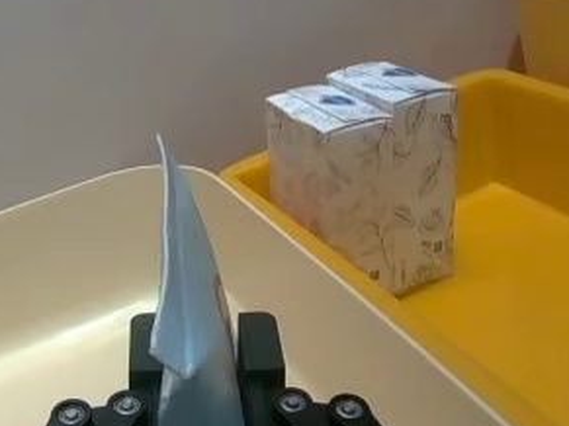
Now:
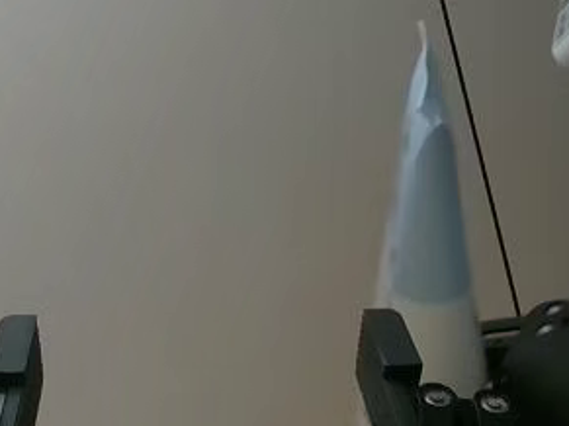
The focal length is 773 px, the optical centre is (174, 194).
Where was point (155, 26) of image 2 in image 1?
out of view
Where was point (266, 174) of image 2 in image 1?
out of view
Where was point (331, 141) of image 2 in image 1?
out of view
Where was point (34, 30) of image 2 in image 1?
out of view
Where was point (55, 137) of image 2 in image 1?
out of view
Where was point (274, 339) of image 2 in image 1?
out of view
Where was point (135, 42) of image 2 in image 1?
out of view
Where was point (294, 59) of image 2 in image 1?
out of view
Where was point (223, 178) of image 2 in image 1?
out of view
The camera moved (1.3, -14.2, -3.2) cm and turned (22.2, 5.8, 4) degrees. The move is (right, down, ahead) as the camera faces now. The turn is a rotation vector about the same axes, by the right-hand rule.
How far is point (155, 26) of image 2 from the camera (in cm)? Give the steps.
Match in image 1: out of view, so can't triangulate
Estimated depth ≈ 45.2 cm
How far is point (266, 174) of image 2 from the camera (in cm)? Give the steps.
Match in image 1: out of view, so can't triangulate
Estimated depth ≈ 48.2 cm
